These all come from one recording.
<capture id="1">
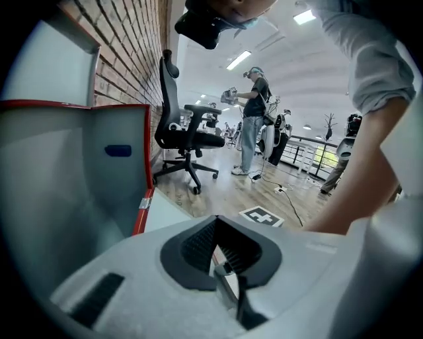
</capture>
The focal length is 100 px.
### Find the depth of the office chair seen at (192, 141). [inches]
27.2 inches

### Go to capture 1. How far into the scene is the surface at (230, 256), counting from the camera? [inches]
2.9 inches

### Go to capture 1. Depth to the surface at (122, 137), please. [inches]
7.4 inches

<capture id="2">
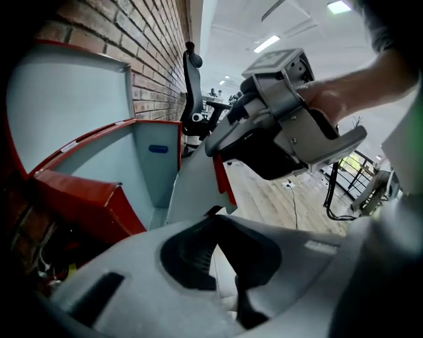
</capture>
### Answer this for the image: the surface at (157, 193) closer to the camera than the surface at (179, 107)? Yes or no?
yes

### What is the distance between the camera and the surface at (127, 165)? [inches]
11.2 inches

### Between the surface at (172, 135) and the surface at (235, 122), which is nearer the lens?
the surface at (235, 122)

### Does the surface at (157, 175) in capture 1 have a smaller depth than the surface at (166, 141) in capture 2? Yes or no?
no

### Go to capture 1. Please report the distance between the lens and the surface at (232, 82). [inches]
133.0 inches

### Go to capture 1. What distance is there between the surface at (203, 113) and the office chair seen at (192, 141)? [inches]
8.3 inches

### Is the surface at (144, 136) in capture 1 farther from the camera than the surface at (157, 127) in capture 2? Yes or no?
no

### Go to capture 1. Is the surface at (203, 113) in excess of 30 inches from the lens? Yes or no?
no

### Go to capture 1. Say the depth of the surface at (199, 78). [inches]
125.6 inches

